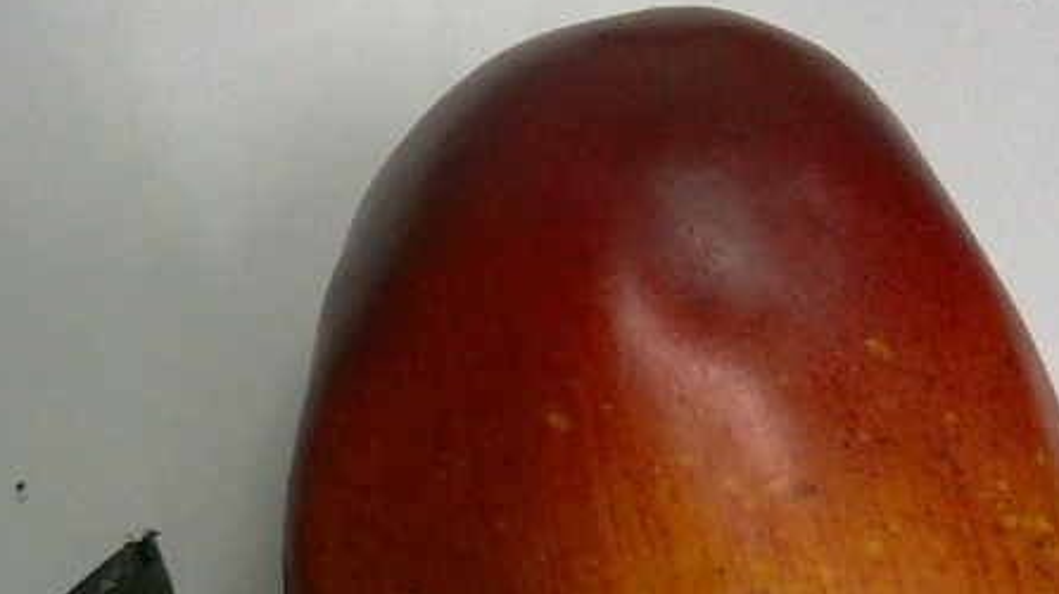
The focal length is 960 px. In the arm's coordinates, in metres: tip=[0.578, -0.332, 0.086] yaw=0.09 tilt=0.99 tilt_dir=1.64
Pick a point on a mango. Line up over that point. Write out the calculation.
Mango: pixel (708, 528)
Spot straight below the gripper: (551, 548)
Error right in the picture ≈ 0.006 m
Error up in the picture ≈ -0.008 m, after correcting for the viewing angle (in raw pixels, the point is above the landing spot)
Picture right, in the arm's axes = (cos(yaw), sin(yaw)) = (cos(0.09), sin(0.09)) = (0.996, 0.090)
Picture up, in the arm's axes = (-sin(yaw), cos(yaw)) = (-0.090, 0.996)
Move = error right · picture right + error up · picture up = 0.006 · (0.996, 0.090) + (-0.008) · (-0.090, 0.996) = (0.007, -0.007) m
New position = tip + move = (0.578, -0.332) + (0.007, -0.007) = (0.585, -0.339) m
Distance to move = √(0.007² + (-0.007)²) = 0.010 m
Lined up before the move (within 0.02 m)? 0.010 < 0.02, so yes
